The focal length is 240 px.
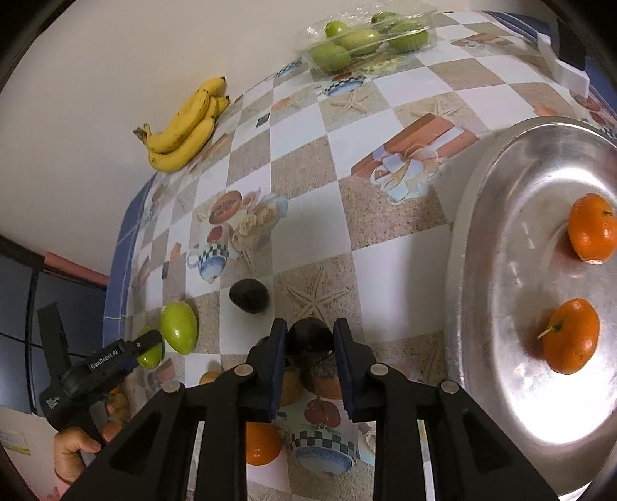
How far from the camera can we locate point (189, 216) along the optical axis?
292 millimetres

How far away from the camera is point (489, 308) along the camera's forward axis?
0.097 metres

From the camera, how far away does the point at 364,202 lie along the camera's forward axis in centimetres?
16.1

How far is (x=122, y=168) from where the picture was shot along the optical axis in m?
0.464

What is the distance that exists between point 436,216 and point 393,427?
12.5 centimetres

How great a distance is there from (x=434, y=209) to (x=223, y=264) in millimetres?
191

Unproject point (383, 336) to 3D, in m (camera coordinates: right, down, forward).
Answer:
(0.045, 0.042, 0.131)

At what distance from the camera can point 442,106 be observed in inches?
5.64

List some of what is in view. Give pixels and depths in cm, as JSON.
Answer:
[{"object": "dark round fruit", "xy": [311, 343], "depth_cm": 12.0}, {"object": "metal tray", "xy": [498, 278], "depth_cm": 9.9}, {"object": "loose orange", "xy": [262, 443], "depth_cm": 12.2}]

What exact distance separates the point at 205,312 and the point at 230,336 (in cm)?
4.6

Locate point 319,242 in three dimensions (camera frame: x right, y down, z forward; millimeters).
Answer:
(9, -16, 172)

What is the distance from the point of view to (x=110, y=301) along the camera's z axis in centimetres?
46.7

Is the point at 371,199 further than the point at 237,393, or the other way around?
the point at 371,199

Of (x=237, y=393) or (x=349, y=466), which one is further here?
(x=349, y=466)

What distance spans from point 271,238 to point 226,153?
0.181m

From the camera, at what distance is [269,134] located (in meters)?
0.248

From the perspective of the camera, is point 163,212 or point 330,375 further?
point 163,212

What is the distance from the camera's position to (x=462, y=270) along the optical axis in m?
0.089
